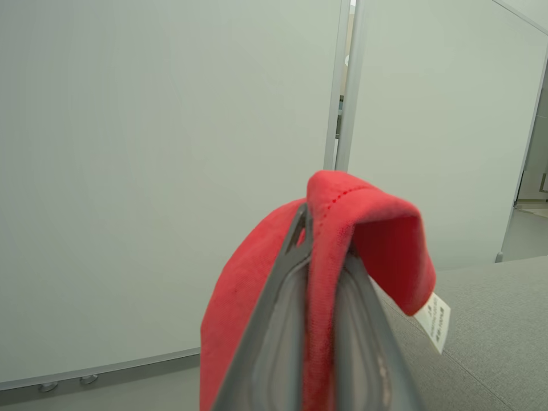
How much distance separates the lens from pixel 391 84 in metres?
0.847

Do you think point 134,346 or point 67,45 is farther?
point 134,346

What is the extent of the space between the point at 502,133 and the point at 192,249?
4.203ft

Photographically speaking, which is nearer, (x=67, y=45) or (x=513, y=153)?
(x=67, y=45)

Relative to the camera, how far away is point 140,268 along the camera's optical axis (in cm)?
73.6

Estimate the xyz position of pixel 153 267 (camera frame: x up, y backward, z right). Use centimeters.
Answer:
(-15.9, -74.6, -30.4)

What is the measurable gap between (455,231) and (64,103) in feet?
4.344

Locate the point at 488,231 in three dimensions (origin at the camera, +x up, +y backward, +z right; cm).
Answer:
(-11.9, -116.5, 99.5)

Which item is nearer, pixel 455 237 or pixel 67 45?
pixel 67 45

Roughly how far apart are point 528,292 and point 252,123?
31.63 inches

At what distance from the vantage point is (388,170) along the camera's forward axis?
35.89 inches

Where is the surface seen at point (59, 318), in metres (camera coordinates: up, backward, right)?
(-0.273, -0.701, -0.513)

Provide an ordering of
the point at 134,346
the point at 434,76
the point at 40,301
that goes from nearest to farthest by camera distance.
the point at 40,301
the point at 134,346
the point at 434,76

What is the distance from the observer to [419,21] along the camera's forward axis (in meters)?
0.827

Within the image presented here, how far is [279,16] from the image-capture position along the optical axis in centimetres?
70.8

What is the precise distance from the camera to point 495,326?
466 mm

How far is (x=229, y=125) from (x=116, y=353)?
0.670 metres

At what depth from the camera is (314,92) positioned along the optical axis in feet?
2.563

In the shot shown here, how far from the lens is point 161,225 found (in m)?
0.732

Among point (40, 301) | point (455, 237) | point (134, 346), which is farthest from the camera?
point (455, 237)

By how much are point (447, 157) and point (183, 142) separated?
91.6 centimetres

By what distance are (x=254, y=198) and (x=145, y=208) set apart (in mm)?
267

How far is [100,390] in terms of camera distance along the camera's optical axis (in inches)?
29.47
